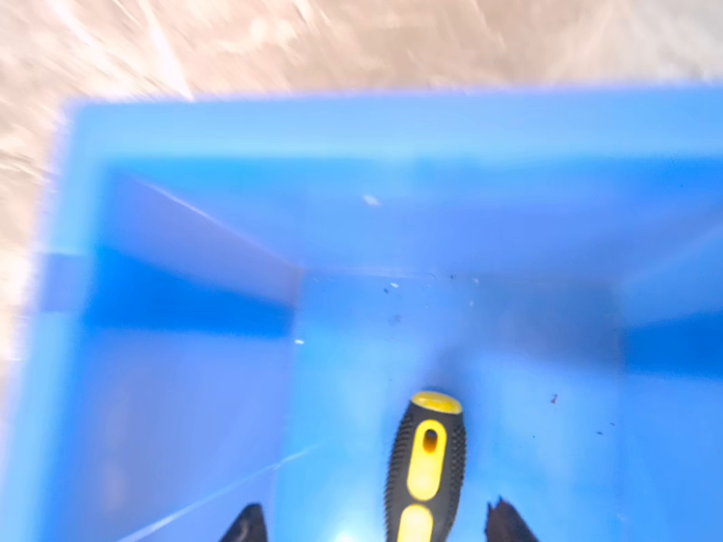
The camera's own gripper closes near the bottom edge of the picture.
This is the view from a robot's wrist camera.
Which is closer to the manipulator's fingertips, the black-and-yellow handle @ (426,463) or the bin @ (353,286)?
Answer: The black-and-yellow handle.
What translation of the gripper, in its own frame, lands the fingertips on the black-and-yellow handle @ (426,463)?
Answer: 0.7 inches to the right, 1.4 inches down, 1.8 inches forward.
